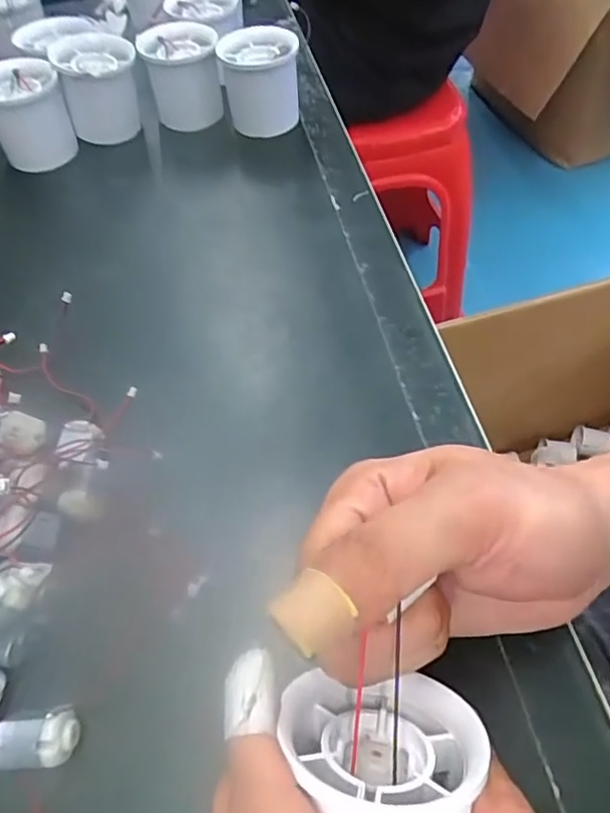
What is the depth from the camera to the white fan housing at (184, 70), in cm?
42.4
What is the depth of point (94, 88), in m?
0.392
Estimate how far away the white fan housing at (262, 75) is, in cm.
41.4
